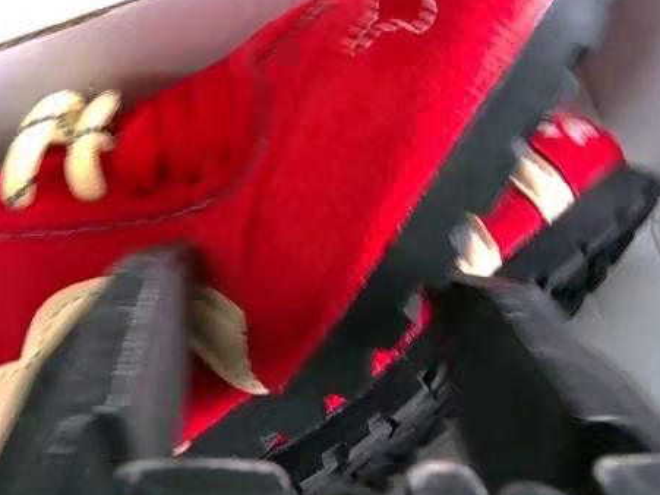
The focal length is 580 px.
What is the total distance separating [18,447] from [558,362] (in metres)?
0.063

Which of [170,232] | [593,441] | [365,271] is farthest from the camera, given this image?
[170,232]

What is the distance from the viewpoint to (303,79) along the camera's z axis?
103 millimetres

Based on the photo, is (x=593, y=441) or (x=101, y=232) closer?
(x=593, y=441)

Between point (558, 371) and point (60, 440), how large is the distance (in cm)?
5.7

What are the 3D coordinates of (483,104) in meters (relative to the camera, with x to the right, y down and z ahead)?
(0.022, -0.021, 0.088)

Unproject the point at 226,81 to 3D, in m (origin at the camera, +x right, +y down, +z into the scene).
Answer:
(-0.021, -0.033, 0.115)

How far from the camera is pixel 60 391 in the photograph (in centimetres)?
6.1

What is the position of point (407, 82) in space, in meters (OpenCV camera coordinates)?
(0.011, -0.025, 0.089)

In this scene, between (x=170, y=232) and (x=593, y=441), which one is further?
(x=170, y=232)

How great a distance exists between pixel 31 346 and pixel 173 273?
0.119 ft

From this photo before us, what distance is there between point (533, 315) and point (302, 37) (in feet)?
0.215

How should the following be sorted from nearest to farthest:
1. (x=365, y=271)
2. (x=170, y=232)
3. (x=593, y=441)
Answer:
(x=593, y=441) < (x=365, y=271) < (x=170, y=232)

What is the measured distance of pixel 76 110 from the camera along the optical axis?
122mm

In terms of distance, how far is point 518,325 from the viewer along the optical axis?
7.9 centimetres

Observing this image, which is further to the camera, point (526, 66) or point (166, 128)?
point (166, 128)

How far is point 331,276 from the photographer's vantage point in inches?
3.58

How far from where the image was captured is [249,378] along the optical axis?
0.342 ft

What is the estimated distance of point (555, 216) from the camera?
0.532 ft

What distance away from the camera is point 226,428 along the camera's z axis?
0.114 metres

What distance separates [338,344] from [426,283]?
0.018m

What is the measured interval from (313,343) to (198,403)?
27 millimetres

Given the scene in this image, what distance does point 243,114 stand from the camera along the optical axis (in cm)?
11.0
